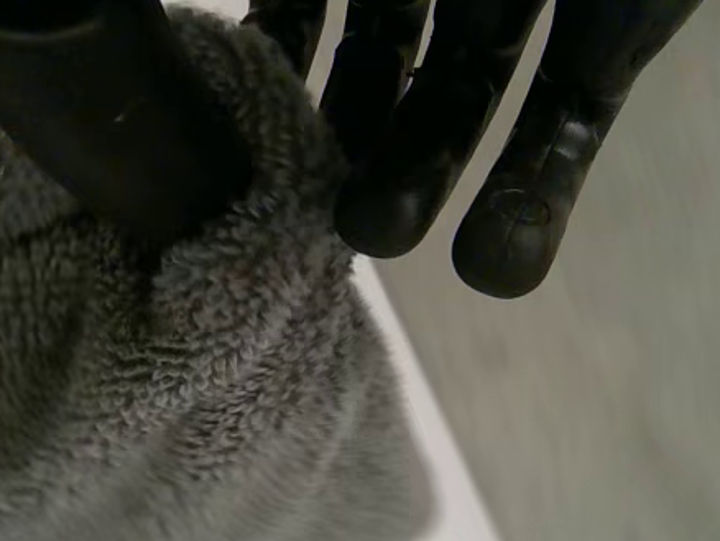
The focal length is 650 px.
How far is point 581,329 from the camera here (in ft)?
1.961

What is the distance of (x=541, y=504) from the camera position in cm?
60.0

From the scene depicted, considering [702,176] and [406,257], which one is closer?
[702,176]

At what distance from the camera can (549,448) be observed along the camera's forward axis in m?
0.601

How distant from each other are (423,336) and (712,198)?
274 millimetres

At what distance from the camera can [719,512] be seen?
549 millimetres

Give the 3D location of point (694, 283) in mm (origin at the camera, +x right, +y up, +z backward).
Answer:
(278, -12, -567)

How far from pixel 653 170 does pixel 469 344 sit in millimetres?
221

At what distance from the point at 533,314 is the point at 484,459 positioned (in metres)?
0.145

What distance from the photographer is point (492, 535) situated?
0.599m

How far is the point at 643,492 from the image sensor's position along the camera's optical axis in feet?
1.870

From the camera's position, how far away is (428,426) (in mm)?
593

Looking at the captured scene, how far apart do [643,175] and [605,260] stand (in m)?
0.079

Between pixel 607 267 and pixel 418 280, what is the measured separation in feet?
0.566

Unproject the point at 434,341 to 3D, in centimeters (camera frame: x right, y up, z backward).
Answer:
(7.3, -7.0, -64.7)

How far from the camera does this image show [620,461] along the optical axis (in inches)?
22.76

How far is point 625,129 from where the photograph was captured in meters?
0.595

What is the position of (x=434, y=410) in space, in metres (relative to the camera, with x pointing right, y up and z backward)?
(0.071, -0.135, -0.631)

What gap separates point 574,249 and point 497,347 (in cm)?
11.4
